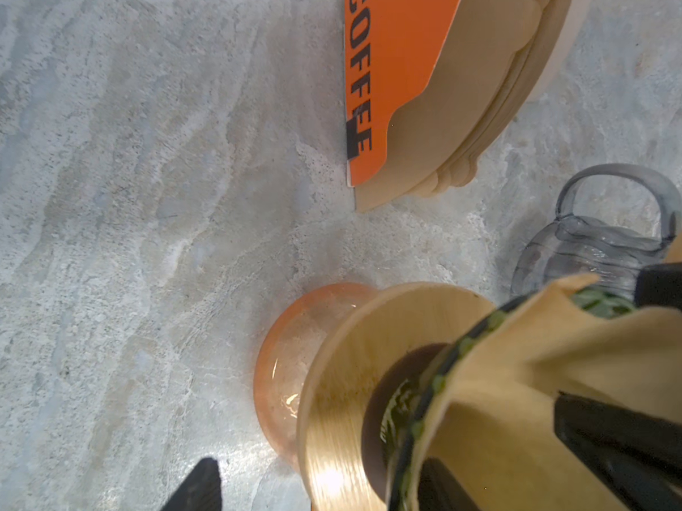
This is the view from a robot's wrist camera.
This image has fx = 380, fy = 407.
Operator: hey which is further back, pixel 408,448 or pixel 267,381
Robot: pixel 267,381
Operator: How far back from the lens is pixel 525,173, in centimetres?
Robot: 28.7 centimeters
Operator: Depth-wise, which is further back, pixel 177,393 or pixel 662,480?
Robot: pixel 177,393
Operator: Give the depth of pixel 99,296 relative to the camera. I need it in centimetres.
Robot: 18.9 centimeters
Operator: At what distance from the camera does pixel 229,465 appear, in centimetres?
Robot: 21.4 centimeters
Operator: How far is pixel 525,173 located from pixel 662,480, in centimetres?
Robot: 22.8 centimeters
